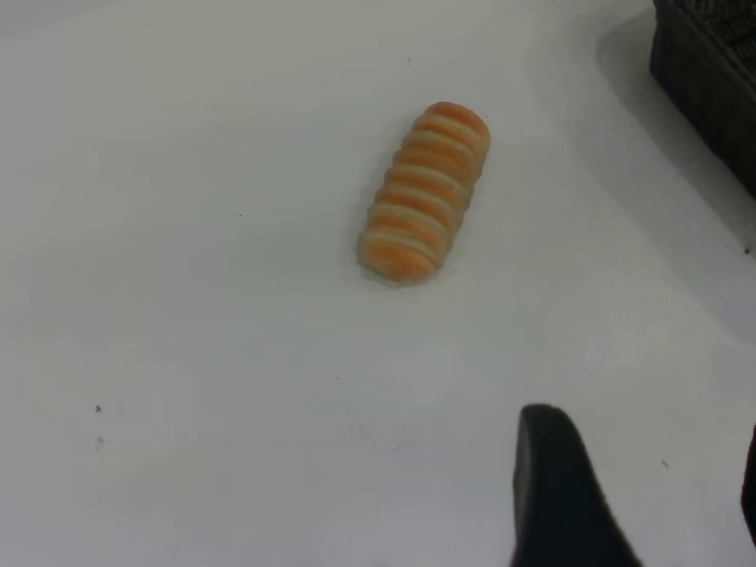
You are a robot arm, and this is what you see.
### Any idea how wide the bread at 424,195 is?
6.4 cm

### How long is the bread at 424,195, as best you can tell?
14.1 cm

### Distance, the basket at 709,71 to the bread at 424,195?
22.9 cm

